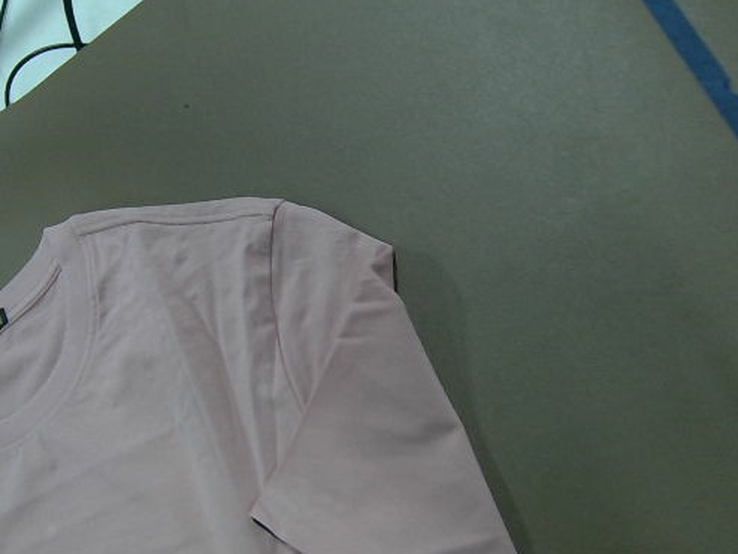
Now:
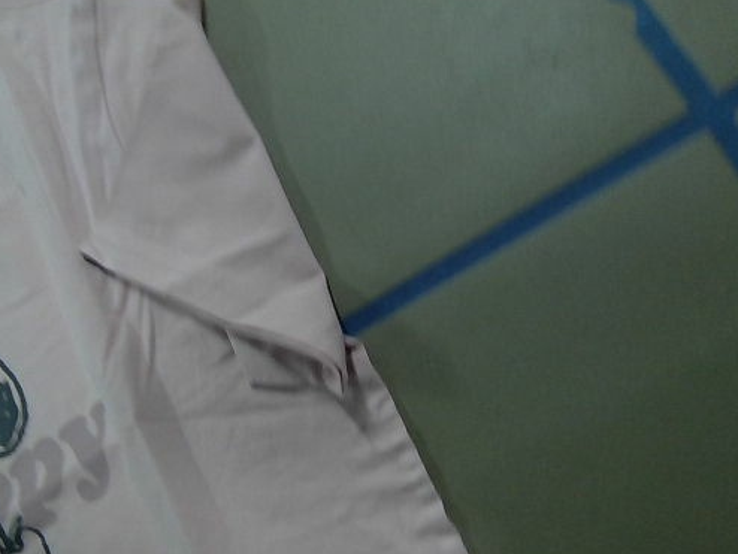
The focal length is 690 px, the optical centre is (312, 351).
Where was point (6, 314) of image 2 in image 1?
out of view
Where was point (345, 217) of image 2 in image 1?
[561, 531]
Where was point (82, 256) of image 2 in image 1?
[252, 519]
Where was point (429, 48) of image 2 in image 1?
[663, 366]
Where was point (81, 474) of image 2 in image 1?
out of view
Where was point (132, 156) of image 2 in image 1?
[310, 417]
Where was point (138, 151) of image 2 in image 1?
[318, 414]
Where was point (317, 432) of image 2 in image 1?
out of view
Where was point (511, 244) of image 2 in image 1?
out of view
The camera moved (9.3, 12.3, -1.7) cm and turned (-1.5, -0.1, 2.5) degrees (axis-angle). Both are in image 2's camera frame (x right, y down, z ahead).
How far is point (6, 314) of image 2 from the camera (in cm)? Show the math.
Match in image 1: out of view, so can't triangulate
Estimated depth ≈ 37.8 cm
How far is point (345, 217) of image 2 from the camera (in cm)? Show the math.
Match in image 1: (561, 531)
Lens distortion: small
With the camera's turn undone = (561, 531) rotated by (1.5, 0.1, -2.5) degrees = (568, 501)
Disparity in y = 501 − 217 = 284 px
Pixels from centre = 501 − 351 = 150 px
Depth = (focal length × move down − pixels from centre × move ahead) / disparity = (690 × 12.3 − 150 × (-1.7)) / 284 = (8487 − (-255)) / 284 = 8742 / 284 = 30.8 cm
